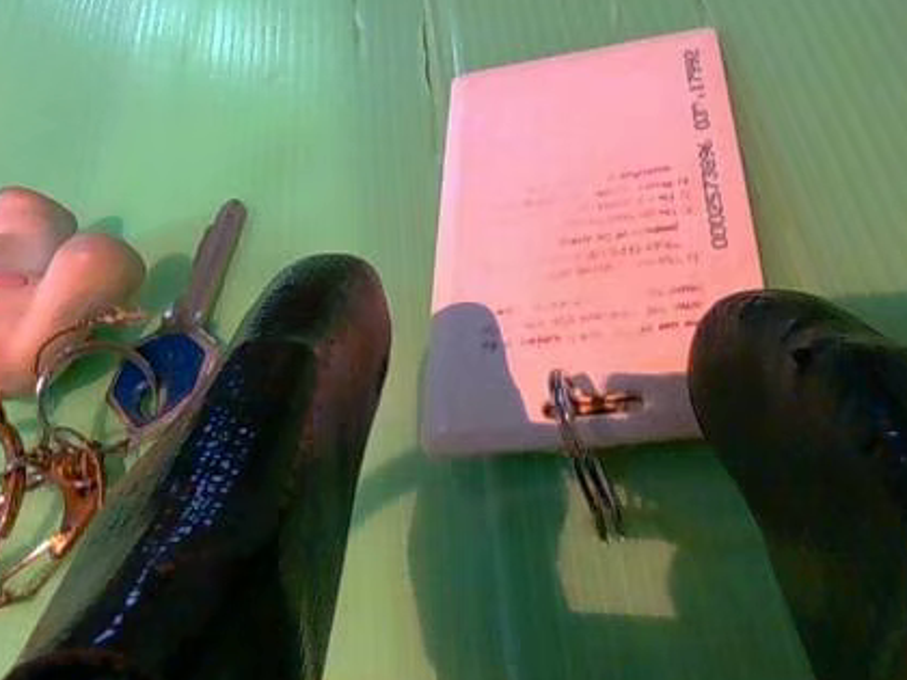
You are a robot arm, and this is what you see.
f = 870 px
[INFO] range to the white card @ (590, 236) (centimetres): 13.4
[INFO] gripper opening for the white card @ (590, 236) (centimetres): 5.0
